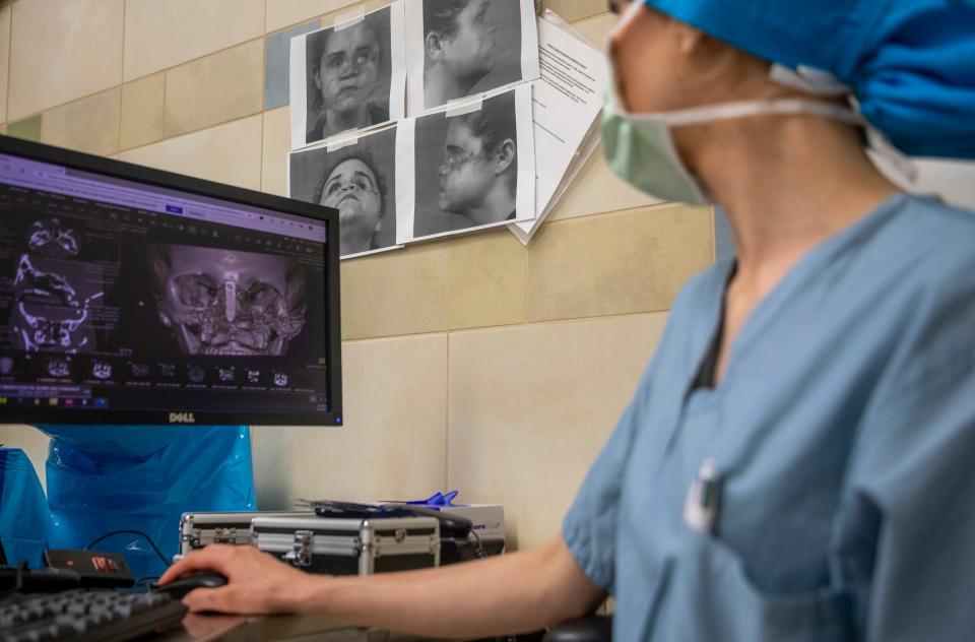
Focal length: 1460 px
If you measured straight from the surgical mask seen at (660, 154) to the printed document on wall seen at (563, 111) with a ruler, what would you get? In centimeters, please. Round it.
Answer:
49 cm.
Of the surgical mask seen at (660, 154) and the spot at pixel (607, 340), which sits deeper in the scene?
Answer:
The spot at pixel (607, 340).
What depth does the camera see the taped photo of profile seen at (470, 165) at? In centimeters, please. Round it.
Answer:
176 cm.
